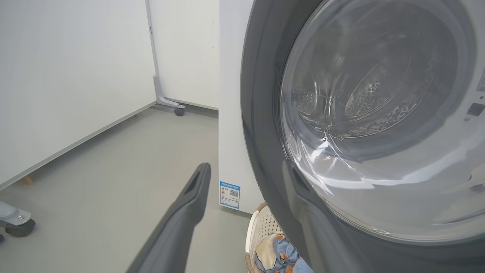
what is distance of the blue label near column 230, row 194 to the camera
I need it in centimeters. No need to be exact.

57

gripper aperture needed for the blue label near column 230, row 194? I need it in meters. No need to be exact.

0.06

